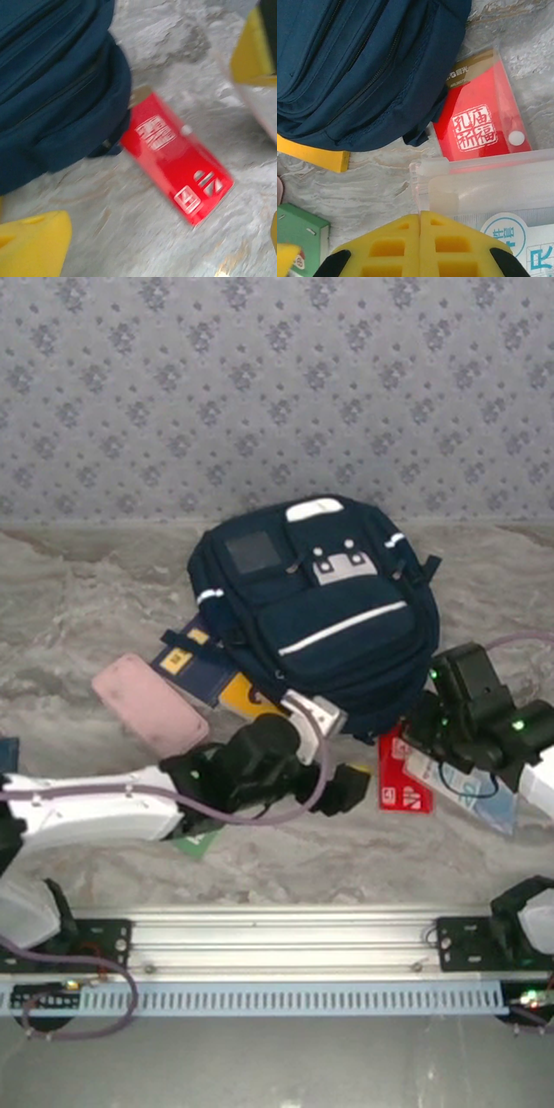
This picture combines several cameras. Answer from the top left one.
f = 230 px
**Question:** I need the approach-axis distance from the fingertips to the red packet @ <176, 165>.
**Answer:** 14 cm

